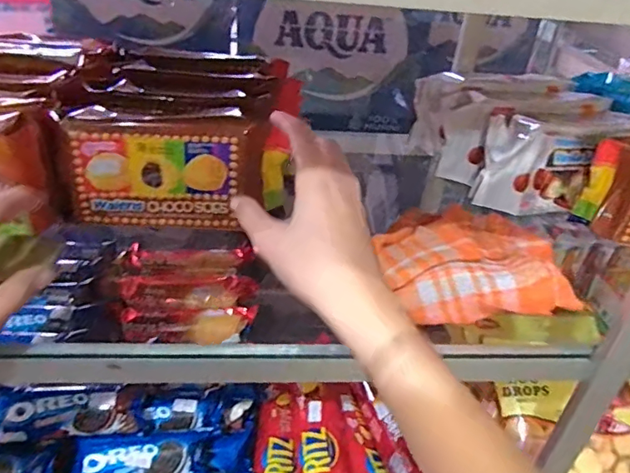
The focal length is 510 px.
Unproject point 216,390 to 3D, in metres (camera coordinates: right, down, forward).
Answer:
(-0.099, 0.156, 0.517)

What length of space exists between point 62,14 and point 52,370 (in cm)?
96.0

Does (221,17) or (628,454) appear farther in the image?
(221,17)

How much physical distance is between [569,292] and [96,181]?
361mm

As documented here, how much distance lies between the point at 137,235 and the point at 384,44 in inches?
25.76

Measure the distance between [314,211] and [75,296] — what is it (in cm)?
45.3

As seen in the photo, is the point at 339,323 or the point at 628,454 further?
the point at 628,454

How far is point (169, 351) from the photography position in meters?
0.321

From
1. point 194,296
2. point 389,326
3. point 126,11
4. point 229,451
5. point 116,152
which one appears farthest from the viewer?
point 126,11

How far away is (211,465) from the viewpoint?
0.504 metres

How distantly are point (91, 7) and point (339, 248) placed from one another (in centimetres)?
102.2

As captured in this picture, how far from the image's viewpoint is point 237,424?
0.548 meters

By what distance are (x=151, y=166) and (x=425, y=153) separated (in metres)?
0.333

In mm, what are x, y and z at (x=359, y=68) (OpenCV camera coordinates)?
(86, -326, 998)

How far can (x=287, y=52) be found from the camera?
3.185 feet

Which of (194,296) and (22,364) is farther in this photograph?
(194,296)

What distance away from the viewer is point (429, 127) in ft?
1.935

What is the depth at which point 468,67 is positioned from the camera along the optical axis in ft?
2.005

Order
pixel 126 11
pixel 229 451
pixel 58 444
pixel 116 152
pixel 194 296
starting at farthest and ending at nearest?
pixel 126 11, pixel 194 296, pixel 229 451, pixel 58 444, pixel 116 152

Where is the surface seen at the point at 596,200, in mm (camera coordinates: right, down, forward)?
(261, -34, 476)

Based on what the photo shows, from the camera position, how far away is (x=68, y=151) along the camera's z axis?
38.9 cm

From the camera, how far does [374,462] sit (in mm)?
505

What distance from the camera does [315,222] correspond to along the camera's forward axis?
29.6 cm
